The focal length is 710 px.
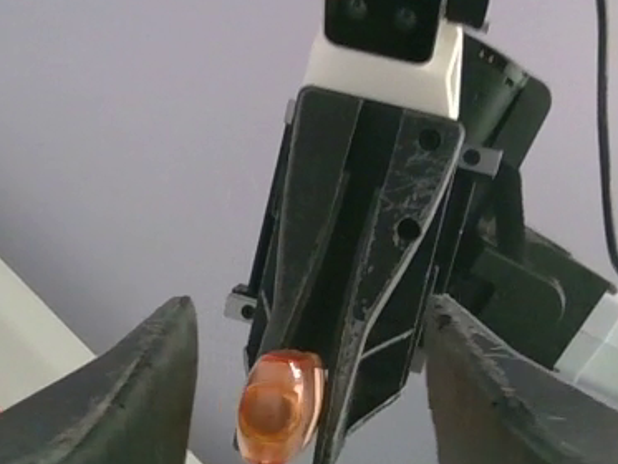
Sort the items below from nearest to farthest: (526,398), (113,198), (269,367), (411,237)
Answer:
(526,398)
(269,367)
(411,237)
(113,198)

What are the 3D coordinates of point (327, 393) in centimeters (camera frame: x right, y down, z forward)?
(0.5, 4.4, 19.4)

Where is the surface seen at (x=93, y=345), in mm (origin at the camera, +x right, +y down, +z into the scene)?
(-222, 117, 736)

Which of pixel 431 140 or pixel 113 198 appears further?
pixel 113 198

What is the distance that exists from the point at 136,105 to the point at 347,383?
57.0 cm

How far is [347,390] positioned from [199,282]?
54.9 centimetres

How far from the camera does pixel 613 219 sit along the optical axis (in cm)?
69.4

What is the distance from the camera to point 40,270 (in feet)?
2.398

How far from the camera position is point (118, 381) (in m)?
0.099

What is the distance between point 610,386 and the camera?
36.4cm

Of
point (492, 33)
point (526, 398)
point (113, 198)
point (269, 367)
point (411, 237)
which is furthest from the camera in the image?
point (113, 198)

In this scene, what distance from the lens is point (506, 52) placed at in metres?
0.677

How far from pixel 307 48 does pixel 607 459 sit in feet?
2.172

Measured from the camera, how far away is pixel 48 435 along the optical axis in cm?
8.0

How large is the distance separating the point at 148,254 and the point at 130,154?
0.102 m

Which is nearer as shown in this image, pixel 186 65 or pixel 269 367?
pixel 269 367

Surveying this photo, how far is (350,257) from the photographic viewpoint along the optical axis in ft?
0.781

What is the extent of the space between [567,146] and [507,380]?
0.638 meters

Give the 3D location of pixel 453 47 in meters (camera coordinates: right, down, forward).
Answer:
(0.051, -0.066, 0.252)

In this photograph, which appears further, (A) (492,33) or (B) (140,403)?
(A) (492,33)

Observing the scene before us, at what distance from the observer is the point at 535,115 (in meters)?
0.334

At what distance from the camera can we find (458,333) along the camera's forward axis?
12.0cm

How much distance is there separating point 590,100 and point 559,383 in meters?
0.645
